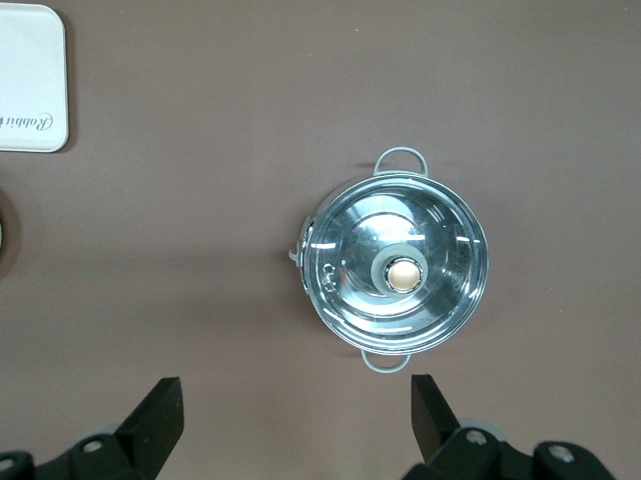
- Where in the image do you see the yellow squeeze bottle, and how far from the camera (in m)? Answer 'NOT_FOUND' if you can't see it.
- NOT_FOUND
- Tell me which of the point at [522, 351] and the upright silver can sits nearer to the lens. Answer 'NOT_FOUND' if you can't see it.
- NOT_FOUND
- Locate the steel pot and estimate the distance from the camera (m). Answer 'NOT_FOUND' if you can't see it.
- [397, 265], 0.462 m
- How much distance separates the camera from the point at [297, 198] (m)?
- 0.631 m
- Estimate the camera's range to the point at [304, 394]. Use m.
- 0.671 m
